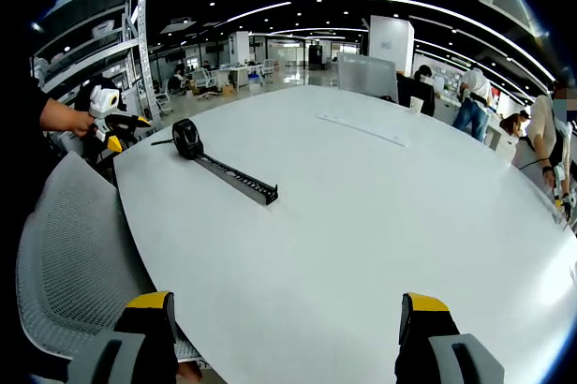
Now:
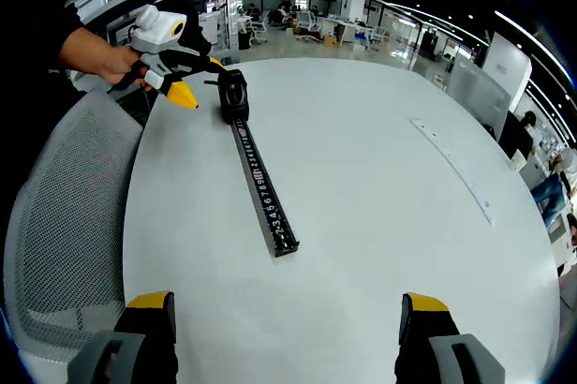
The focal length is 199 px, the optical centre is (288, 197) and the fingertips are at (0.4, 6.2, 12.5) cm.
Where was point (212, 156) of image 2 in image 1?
[186, 183]
